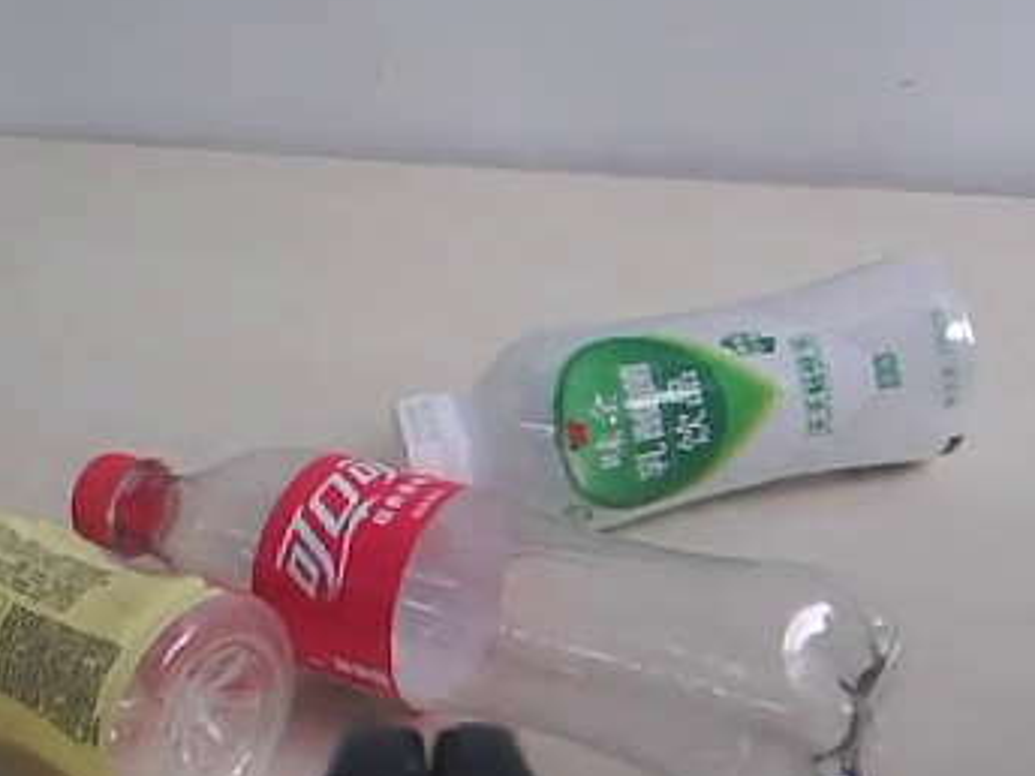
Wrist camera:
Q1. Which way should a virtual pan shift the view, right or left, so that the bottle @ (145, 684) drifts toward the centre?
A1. Left.

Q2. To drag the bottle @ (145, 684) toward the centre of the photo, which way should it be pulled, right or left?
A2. Right.

